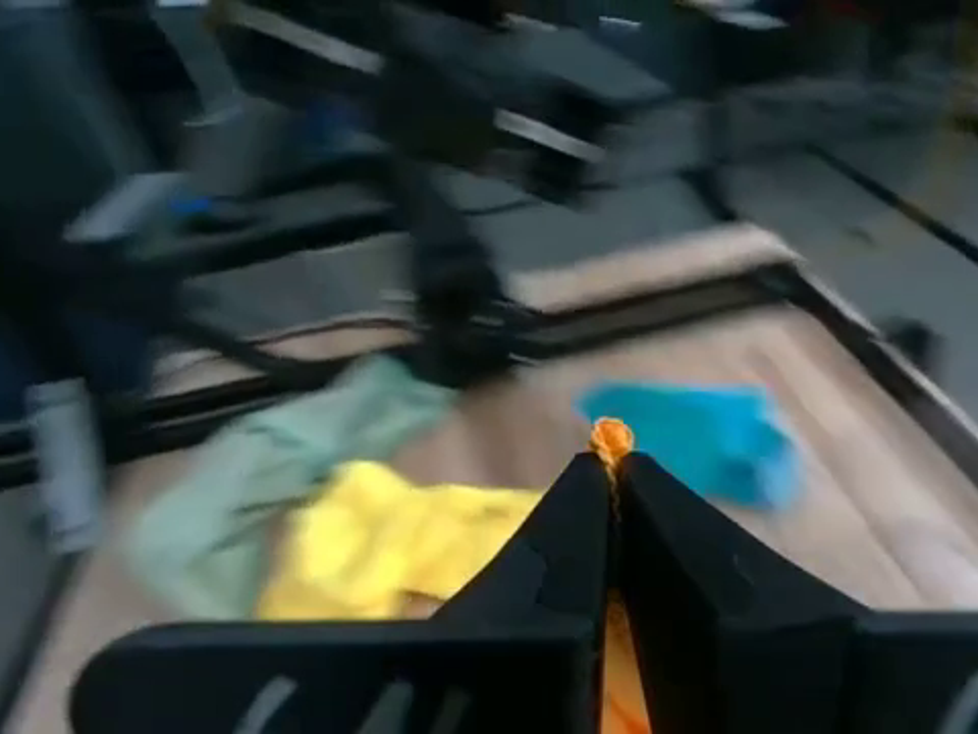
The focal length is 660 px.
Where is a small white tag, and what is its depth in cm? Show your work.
Location: (60, 414)
Opposite edges: (57, 383), (81, 549)
Apparent span = sqrt((81 - 57)**2 + (549 - 383)**2) = 168 px
Real span ~ 15.1 cm
Distance from the camera = focal length * real span / apparent span = 660 * 15.1 / 168 = 59.3 cm
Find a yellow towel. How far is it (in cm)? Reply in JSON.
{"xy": [390, 541], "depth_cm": 49.6}
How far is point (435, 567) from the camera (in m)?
0.487
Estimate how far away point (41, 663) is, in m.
0.490
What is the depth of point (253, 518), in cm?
55.8
